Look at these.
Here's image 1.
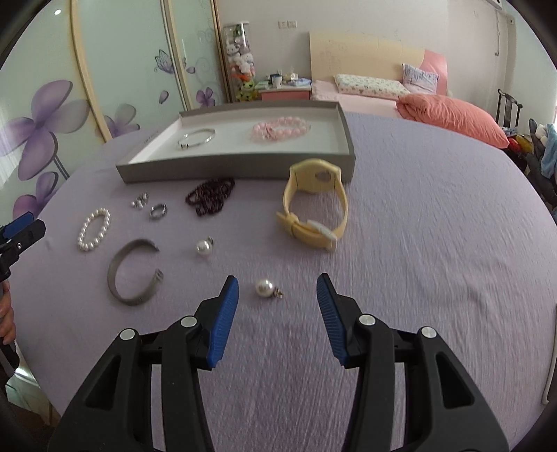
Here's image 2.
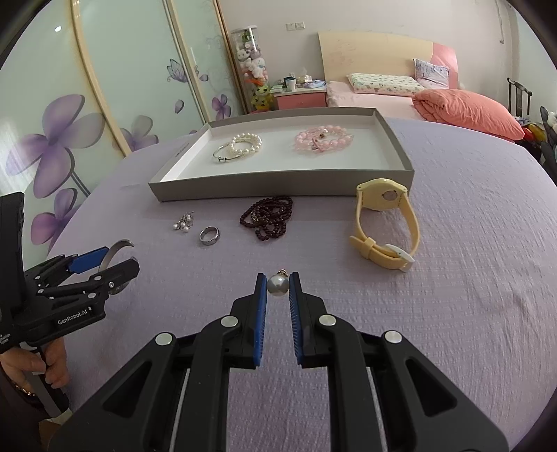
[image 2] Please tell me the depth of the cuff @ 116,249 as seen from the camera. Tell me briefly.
The z-distance from the camera to the cuff @ 116,249 is 7.5 inches.

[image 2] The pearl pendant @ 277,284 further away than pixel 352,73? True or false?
false

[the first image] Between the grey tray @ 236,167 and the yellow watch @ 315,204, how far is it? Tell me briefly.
Measured point to point, the yellow watch @ 315,204 and the grey tray @ 236,167 are 3.7 inches apart.

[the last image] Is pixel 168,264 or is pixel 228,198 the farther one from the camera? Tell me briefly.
Between pixel 228,198 and pixel 168,264, the one that lies farther from the camera is pixel 228,198.

